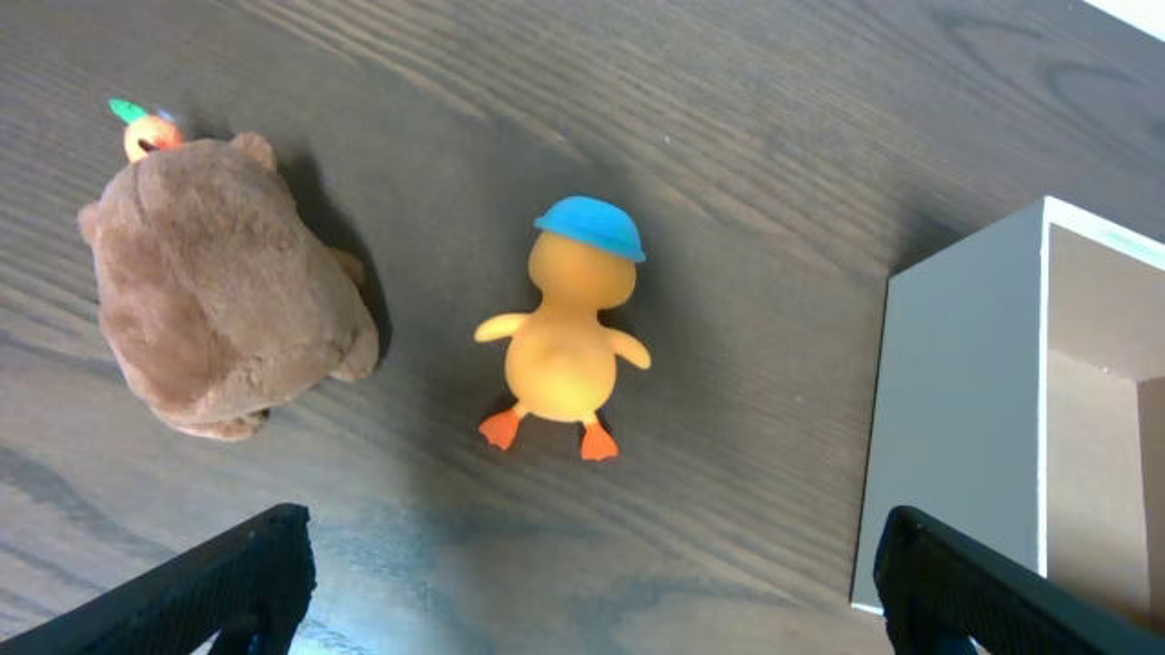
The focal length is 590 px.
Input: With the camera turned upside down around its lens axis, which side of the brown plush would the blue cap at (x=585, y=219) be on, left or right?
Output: left
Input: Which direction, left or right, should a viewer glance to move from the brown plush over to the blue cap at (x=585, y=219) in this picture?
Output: right
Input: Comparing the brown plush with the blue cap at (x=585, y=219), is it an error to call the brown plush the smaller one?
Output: yes
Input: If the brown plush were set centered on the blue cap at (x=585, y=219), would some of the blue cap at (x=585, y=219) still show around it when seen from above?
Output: no
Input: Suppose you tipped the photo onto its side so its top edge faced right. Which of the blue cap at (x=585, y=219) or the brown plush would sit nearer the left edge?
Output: the brown plush
